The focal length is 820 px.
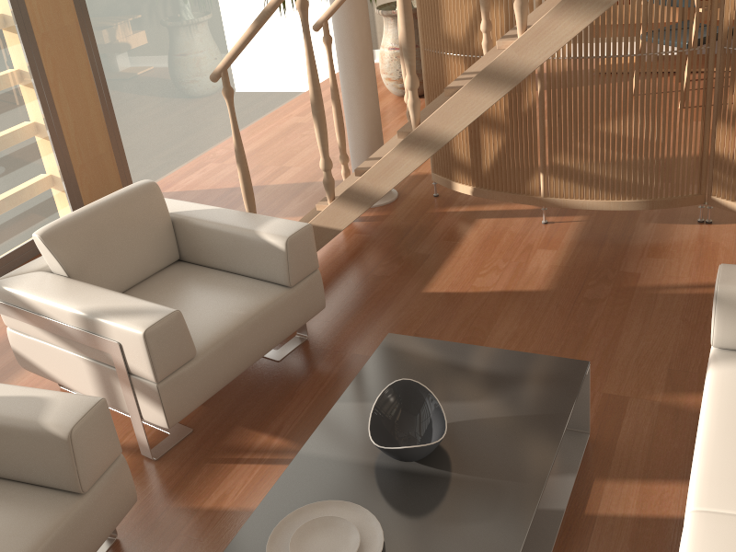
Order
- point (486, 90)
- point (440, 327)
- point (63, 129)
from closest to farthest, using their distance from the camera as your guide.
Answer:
1. point (486, 90)
2. point (440, 327)
3. point (63, 129)

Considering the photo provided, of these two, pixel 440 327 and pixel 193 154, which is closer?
pixel 440 327

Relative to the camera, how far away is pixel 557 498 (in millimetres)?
2509

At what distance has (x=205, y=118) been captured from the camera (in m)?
6.03

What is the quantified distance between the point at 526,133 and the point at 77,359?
7.90ft

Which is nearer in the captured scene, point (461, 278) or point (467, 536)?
point (467, 536)

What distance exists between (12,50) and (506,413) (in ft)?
11.4

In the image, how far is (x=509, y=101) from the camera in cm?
405

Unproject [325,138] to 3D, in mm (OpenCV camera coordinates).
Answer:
(-174, -559, 3292)

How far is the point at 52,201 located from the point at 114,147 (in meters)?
0.61

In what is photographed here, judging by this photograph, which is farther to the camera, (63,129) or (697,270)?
(63,129)

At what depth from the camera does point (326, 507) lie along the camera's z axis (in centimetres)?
216

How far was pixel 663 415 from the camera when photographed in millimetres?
2815

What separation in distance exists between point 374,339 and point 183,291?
2.72ft

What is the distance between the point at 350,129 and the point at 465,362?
2.25 m

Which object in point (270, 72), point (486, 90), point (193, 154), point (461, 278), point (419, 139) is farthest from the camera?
point (270, 72)

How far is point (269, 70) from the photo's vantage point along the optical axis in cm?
675

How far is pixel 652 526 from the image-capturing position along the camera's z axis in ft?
7.84

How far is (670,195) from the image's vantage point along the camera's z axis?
4386 millimetres

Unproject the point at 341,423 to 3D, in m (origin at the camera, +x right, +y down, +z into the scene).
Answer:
(-0.08, 0.45, 2.49)

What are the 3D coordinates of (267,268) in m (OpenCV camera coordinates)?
(-0.39, -0.03, 3.16)

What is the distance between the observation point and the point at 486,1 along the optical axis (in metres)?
3.68

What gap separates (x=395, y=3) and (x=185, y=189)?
2.54 meters
